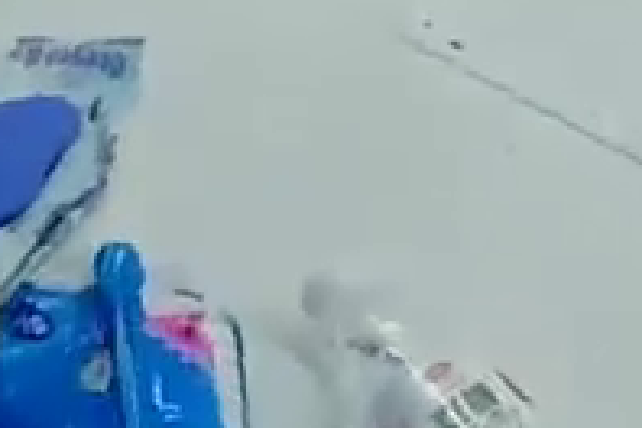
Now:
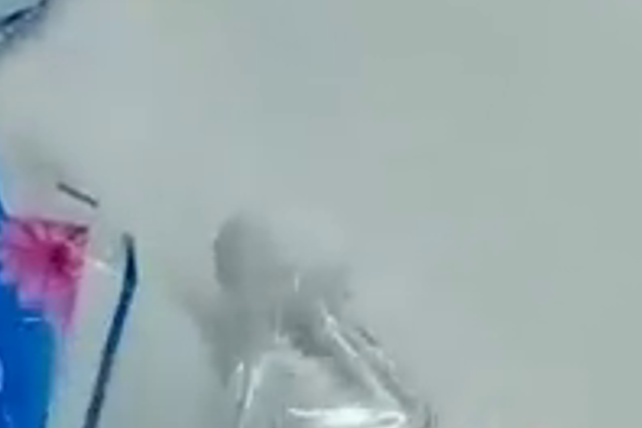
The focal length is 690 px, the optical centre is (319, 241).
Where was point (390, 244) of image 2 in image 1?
[391, 286]
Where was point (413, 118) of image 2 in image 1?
[377, 211]
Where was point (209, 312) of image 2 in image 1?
[297, 350]
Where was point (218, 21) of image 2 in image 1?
[229, 177]
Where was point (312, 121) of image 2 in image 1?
[316, 227]
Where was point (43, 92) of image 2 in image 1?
hidden
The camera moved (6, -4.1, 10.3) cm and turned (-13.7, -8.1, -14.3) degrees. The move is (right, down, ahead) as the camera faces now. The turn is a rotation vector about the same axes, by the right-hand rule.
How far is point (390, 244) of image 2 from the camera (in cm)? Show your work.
In image 1: (391, 286)
Lens distortion: small
With the camera's turn undone = (391, 286) rotated by (13.7, 8.1, 14.3) degrees = (499, 150)
Disparity in x = 499 − 390 = 109 px
Pixels from centre = 499 − 319 = 180 px
Depth = (focal length × move right − pixels from centre × move ahead) / disparity = (690 × 6 − 180 × 10.3) / 109 = (4140 − 1854) / 109 = 2286 / 109 = 21.0 cm
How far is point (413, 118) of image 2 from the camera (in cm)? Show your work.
In image 1: (377, 211)
Lens distortion: small
With the camera's turn undone = (377, 211) rotated by (13.7, 8.1, 14.3) degrees = (508, 69)
Disparity in x = 508 − 413 = 95 px
Pixels from centre = 508 − 319 = 189 px
Depth = (focal length × move right − pixels from centre × move ahead) / disparity = (690 × 6 − 189 × 10.3) / 95 = (4140 − 1946.7) / 95 = 2193.3 / 95 = 23.1 cm
